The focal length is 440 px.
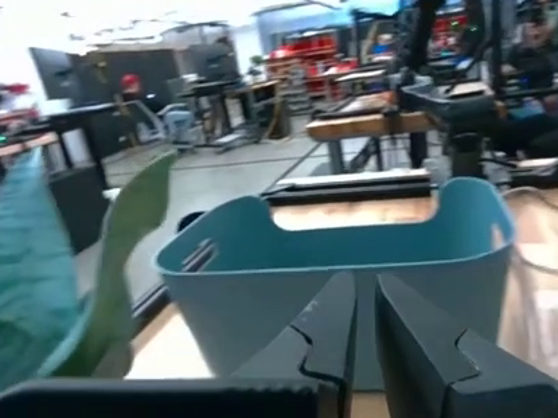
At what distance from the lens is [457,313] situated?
273mm

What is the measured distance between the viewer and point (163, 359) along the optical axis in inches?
16.77

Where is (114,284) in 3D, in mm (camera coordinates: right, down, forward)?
(-65, 30, 181)

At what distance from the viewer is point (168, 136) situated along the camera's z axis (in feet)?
17.466

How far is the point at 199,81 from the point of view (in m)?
5.320

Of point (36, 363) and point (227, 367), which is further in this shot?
point (227, 367)

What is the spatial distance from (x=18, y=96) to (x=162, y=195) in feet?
13.875

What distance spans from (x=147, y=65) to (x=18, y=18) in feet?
4.036

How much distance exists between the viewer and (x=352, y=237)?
469 millimetres

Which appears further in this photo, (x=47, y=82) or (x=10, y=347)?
(x=47, y=82)

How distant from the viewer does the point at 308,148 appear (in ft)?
16.058

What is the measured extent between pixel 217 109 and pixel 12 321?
17.846 ft

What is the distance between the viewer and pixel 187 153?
17.965 ft

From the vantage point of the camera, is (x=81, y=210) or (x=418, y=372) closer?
(x=418, y=372)

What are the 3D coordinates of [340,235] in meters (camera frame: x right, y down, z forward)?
(0.069, 0.030, 0.474)

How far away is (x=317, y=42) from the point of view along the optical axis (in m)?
5.124

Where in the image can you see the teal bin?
(342, 264)

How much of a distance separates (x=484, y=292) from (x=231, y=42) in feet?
17.840
